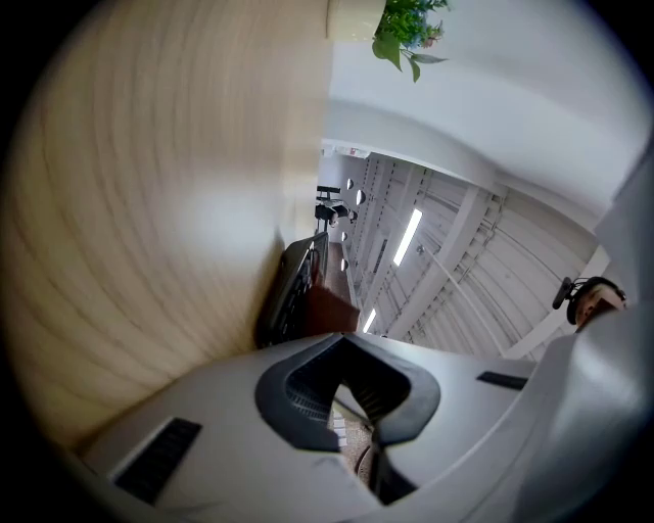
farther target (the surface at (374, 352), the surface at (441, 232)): The surface at (441, 232).
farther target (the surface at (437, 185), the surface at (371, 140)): The surface at (437, 185).
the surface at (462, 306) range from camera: 1.92 m.
